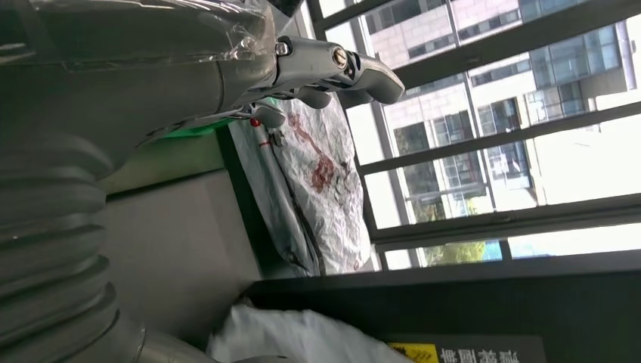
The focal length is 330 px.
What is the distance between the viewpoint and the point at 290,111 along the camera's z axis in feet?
1.296

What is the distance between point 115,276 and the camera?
0.214 m
